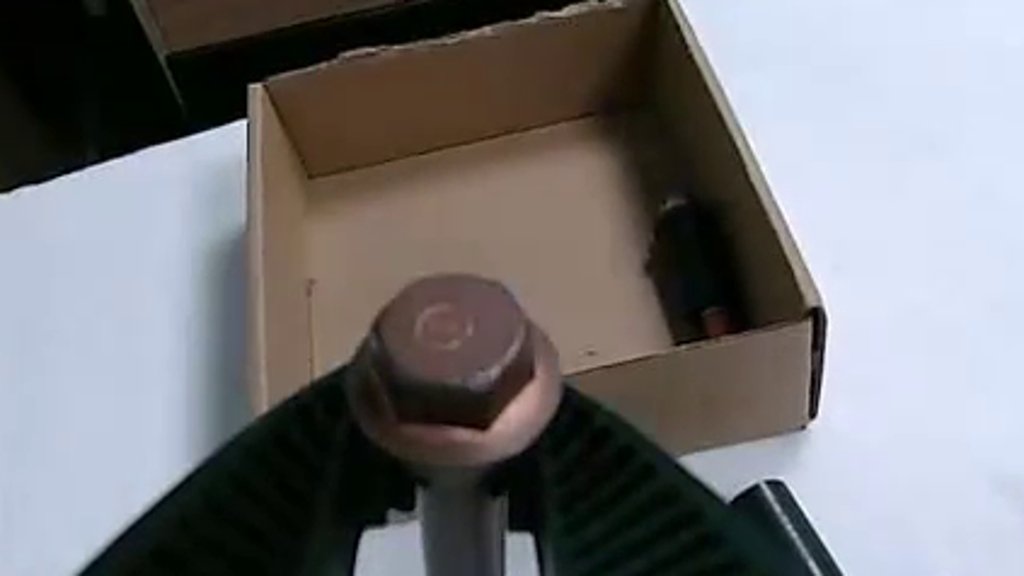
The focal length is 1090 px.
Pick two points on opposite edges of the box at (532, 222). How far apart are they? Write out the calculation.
Physical size ≈ 16.3 cm
Edges: (248, 222), (780, 222)
Apparent size = 780 − 248 = 532 px
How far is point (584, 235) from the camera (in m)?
0.388
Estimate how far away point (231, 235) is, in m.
0.418
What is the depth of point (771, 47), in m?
0.445
